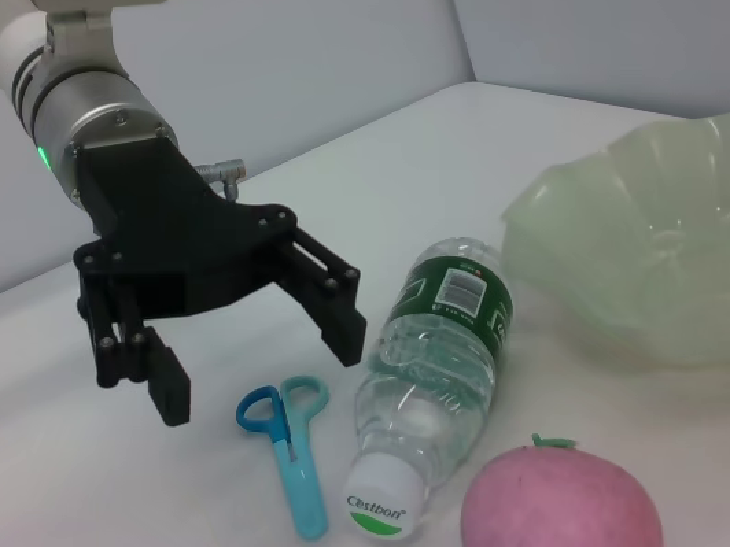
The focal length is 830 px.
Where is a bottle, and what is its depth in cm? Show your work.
Location: (423, 399)
Edge pixels: (368, 371), (488, 408)
Apparent span = √((488 - 368)² + (408 - 371)²) = 126 px
True span ≈ 5.6 cm
Depth = focal length · true span / apparent span = 830 · 5.6 / 126 = 36.9 cm
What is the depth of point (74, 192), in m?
0.365
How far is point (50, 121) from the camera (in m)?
0.386
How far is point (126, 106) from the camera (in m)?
0.374
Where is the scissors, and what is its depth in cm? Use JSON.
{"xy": [286, 427], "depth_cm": 43.8}
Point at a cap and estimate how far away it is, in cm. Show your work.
Location: (383, 492)
Edge pixels: (346, 484), (421, 509)
Apparent span = √((421 - 346)² + (509 - 484)²) = 79 px
True span ≈ 3.1 cm
Depth = focal length · true span / apparent span = 830 · 3.1 / 79 = 32.6 cm
